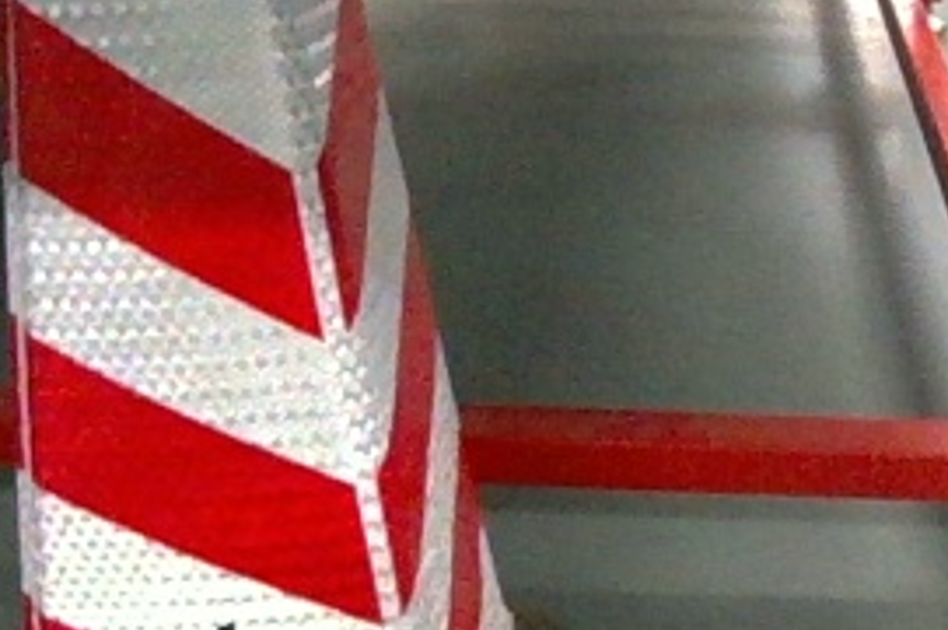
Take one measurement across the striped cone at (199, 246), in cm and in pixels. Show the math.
Actual size ≈ 16.1 cm
Endpoints: (8, 258), (410, 234)
Size in the image = √((410 − 8)² + (258 − 234)²) = 403 px
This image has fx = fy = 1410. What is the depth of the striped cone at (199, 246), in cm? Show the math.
Distance = focal length × actual size / size in the image = 1410 × 16.1 / 403 = 56.3 cm
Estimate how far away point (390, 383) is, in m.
0.58
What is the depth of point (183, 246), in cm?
51.8
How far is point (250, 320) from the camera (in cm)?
53.1
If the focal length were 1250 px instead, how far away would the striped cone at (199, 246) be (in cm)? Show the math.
Distance = focal length × actual size / size in the image = 1250 × 16.1 / 403 = 49.9 cm
